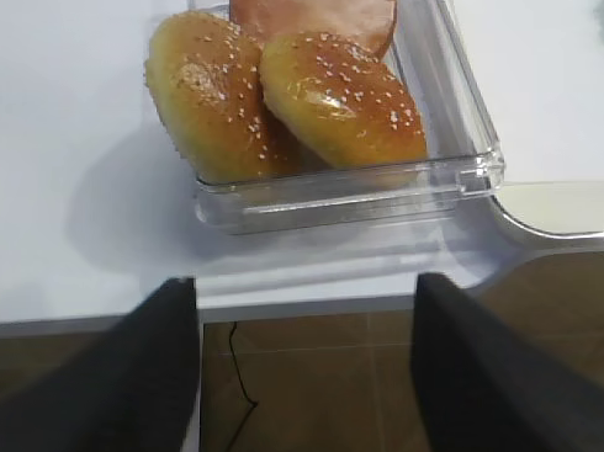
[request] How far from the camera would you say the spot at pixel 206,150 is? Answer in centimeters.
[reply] 24 centimeters
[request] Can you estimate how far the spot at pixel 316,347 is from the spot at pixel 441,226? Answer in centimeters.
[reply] 83 centimeters
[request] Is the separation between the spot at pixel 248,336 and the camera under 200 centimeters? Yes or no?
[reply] Yes
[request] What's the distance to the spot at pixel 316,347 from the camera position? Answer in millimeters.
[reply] 1097 millimeters
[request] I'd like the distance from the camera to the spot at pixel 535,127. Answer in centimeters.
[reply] 33 centimeters
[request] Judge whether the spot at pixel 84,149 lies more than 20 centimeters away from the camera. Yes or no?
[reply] Yes
